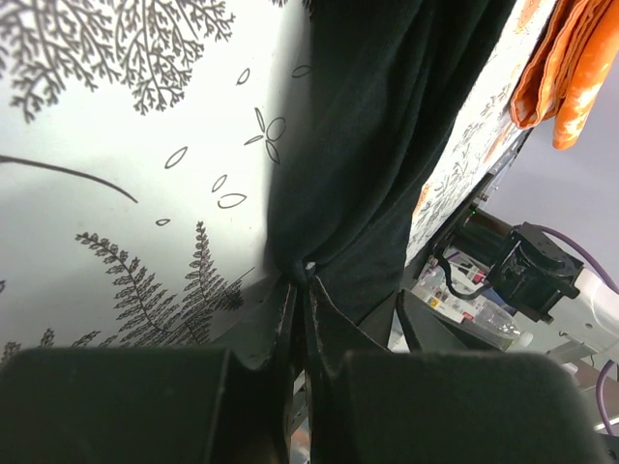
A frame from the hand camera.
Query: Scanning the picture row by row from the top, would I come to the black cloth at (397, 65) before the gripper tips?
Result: Yep.
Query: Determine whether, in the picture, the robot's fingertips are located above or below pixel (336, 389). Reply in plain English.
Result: In the picture, the robot's fingertips are above pixel (336, 389).
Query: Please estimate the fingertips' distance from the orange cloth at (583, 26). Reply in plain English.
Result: Straight-line range from the fingertips to the orange cloth at (583, 26): 0.321 meters.
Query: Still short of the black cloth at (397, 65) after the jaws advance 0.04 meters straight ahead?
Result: nope
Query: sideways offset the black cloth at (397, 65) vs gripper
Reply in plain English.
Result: Centering the tool tip on the black cloth at (397, 65) calls for a sideways translation of 0.026 meters to the right.
